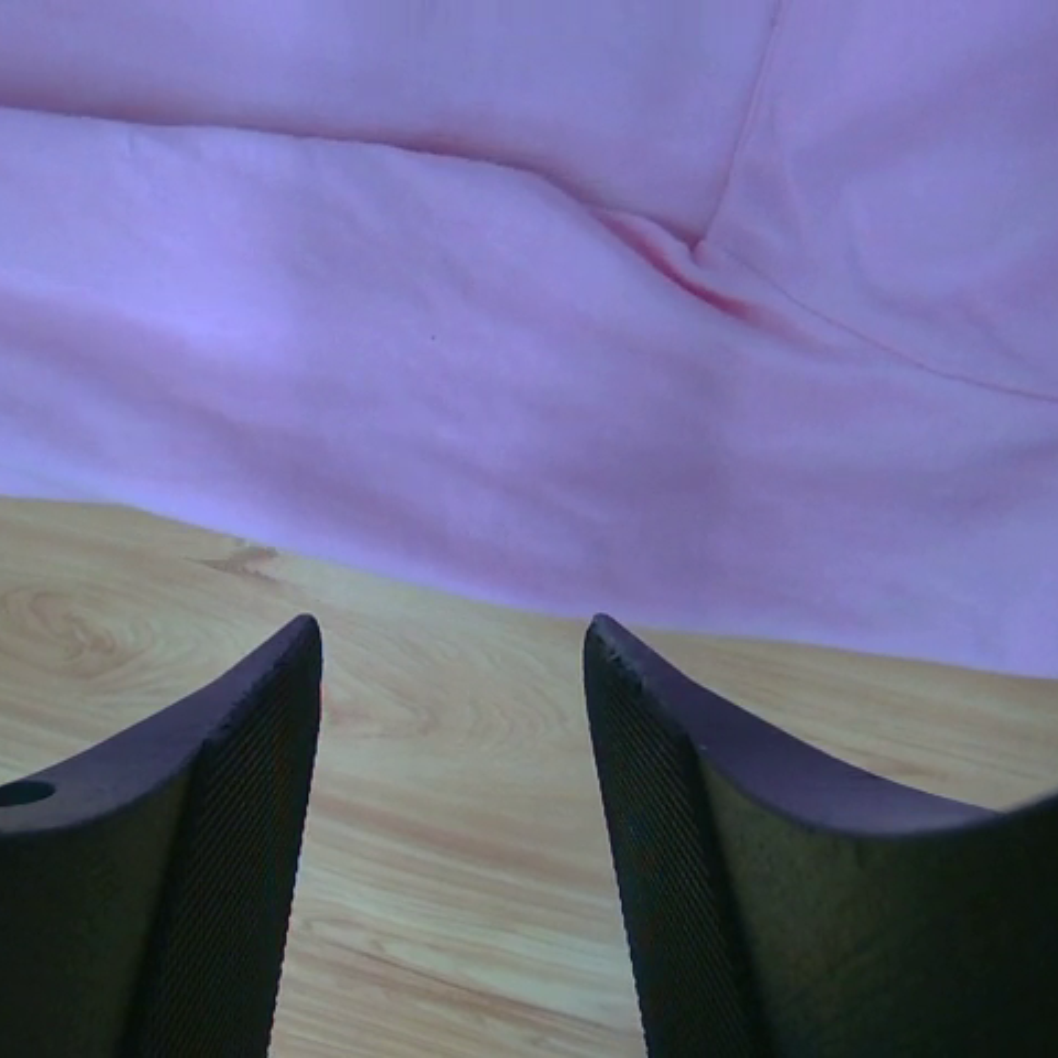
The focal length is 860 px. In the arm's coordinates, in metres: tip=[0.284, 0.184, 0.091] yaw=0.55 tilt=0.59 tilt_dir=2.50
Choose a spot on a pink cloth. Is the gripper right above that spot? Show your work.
Pink cloth: pixel (750, 318)
Where the gripper would land: (525, 518)
Gap right in the image ≈ 0.049 m
Gap up in the image ≈ 0.051 m
Image right, in the arm's axes = (cos(yaw), sin(yaw)) = (cos(0.55), sin(0.55)) = (0.853, 0.523)
Image up, in the arm's axes = (-sin(yaw), cos(yaw)) = (-0.523, 0.853)
Move = gap right × image right + gap up × image up = 0.049 × (0.853, 0.523) + 0.051 × (-0.523, 0.853) = (0.015, 0.069) m
New position = tip + move = (0.284, 0.184) + (0.015, 0.069) = (0.299, 0.253) m
Length of the move = √(0.015² + 0.069²) = 0.071 m
Lined up (within 0.02 m)? 0.071 ≥ 0.02, so no
